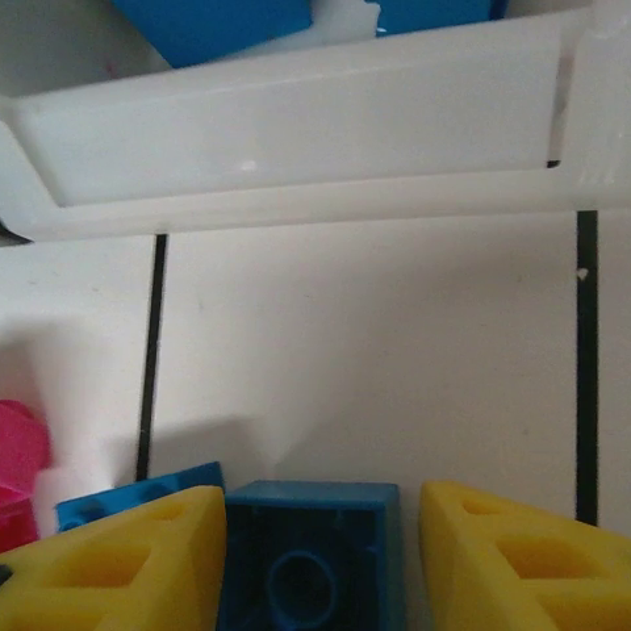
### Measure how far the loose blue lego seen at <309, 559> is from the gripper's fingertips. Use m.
0.012 m

